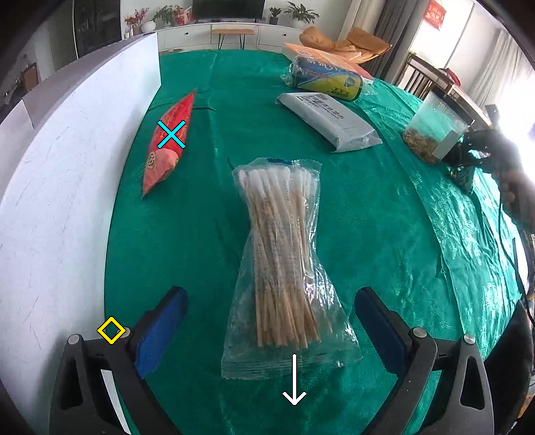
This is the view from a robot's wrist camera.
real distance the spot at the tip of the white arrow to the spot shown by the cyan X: 21.7 cm
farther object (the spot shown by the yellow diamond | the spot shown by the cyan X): The spot shown by the cyan X
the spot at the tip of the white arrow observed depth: 9.3 cm
